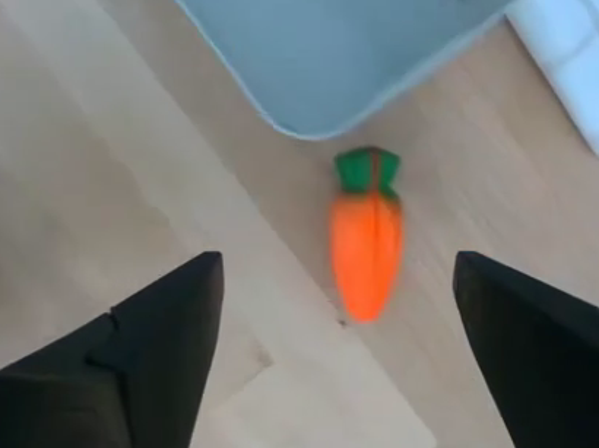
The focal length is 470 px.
the carrot at (365, 221) estimated length - 91mm
width (the carrot at (365, 221)) - 36mm
viewer distance to the carrot at (365, 221) - 234mm
